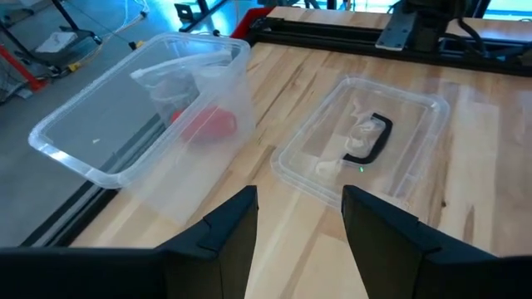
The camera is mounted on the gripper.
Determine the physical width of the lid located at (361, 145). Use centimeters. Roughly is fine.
19 cm

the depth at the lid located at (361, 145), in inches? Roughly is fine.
16 in

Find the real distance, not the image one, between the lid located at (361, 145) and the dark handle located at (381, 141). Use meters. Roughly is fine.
0.03 m

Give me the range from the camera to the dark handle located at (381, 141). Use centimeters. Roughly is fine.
41 cm

